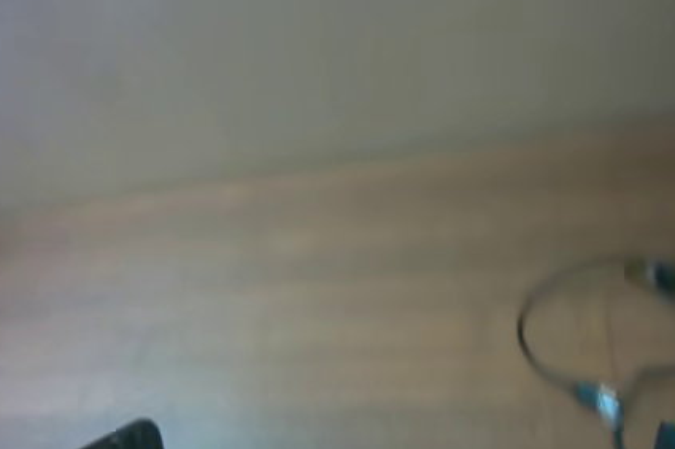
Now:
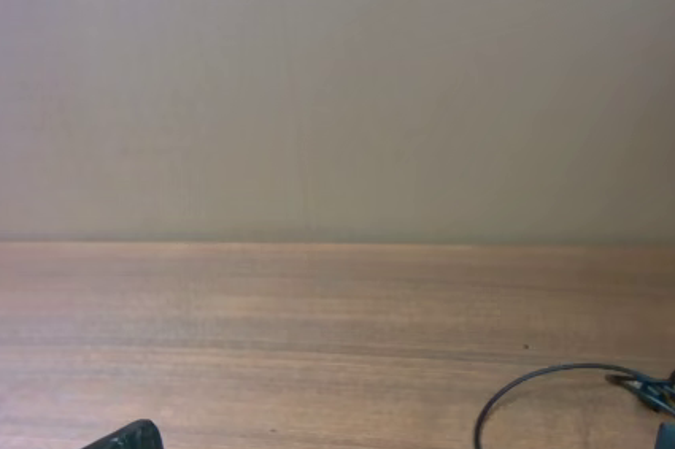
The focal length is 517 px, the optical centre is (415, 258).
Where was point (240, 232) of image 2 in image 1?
[275, 164]
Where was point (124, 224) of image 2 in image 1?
[168, 172]
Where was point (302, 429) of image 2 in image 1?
[374, 343]
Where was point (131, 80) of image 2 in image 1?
[142, 35]
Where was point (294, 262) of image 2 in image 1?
[332, 188]
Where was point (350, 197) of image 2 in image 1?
[371, 117]
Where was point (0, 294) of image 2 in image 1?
[86, 256]
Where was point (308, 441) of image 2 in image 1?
[381, 353]
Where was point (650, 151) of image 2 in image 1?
[661, 30]
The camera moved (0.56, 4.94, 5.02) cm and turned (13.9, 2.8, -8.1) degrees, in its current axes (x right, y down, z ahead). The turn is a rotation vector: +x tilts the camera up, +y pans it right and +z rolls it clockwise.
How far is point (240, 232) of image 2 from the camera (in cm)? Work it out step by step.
Same point in image 1: (275, 164)
Lens distortion: small
With the camera's turn undone = (275, 164) rotated by (-13.9, -2.8, 8.1) degrees = (256, 269)
Parallax in y = 269 − 232 = 37 px
Pixels from centre = 269 − 258 = 11 px
Depth = (focal length × move down − pixels from centre × move ahead) ÷ parallax = (517 × 4.94 − 11 × 5.02) ÷ 37 = (2553.98 − 55.22) ÷ 37 = 2498.76 ÷ 37 = 67.5 cm
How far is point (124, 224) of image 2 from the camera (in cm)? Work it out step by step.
Same point in image 1: (168, 172)
Lens distortion: small
With the camera's turn undone = (168, 172) rotated by (-13.9, -2.8, 8.1) degrees = (147, 261)
Parallax in y = 261 − 224 = 37 px
Pixels from centre = 261 − 258 = 3 px
Depth = (focal length × move down − pixels from centre × move ahead) ÷ parallax = (517 × 4.94 − 3 × 5.02) ÷ 37 = (2553.98 − 15.06) ÷ 37 = 2538.92 ÷ 37 = 68.6 cm
